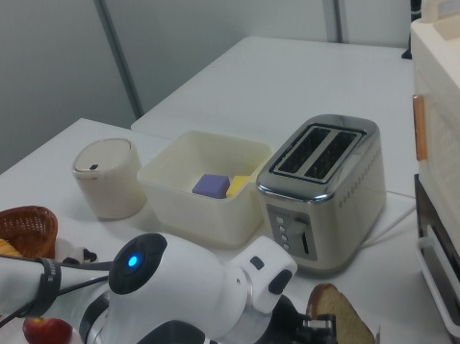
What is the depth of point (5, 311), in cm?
61.0
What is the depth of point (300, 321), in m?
0.713
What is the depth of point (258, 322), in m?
0.653
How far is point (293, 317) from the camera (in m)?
0.703
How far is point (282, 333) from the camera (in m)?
0.689
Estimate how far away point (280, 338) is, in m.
0.690
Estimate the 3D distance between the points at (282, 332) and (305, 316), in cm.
4.7
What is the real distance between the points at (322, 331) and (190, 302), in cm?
21.9
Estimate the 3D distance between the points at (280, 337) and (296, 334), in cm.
4.4
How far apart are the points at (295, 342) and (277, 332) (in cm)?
5.4
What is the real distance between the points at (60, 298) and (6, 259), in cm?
8.6
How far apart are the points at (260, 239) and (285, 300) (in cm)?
8.2
